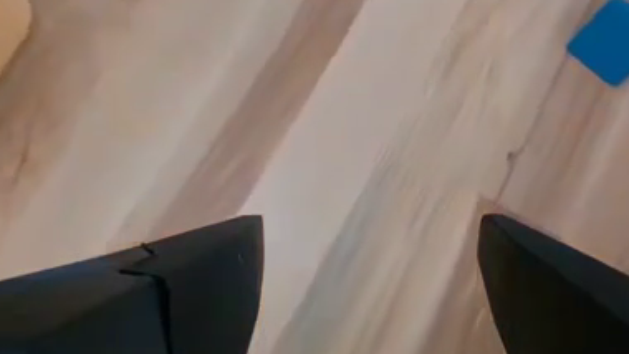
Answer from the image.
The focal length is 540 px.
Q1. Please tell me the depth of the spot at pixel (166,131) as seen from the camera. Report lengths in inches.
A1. 10.0

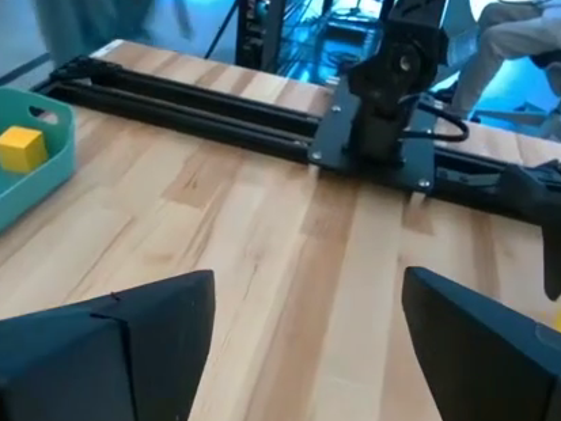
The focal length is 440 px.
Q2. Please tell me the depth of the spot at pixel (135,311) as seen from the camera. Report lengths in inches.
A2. 2.7

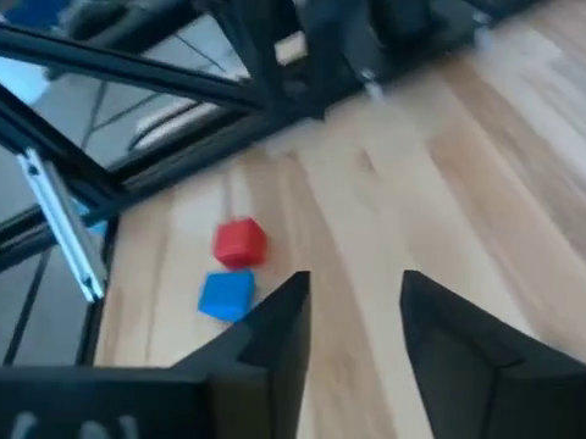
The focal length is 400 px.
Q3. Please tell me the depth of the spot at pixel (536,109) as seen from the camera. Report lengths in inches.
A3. 10.8

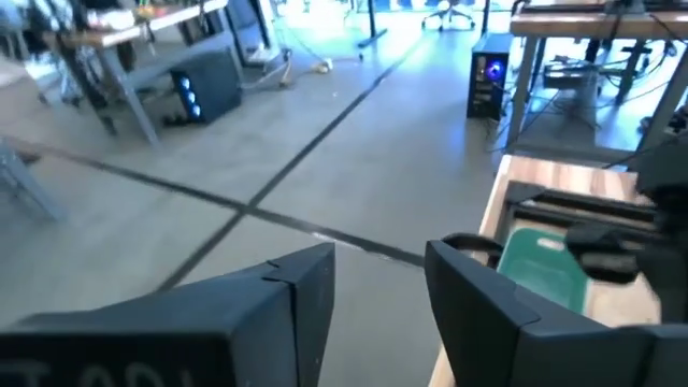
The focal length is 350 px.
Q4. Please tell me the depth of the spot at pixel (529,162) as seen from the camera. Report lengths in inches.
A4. 27.9

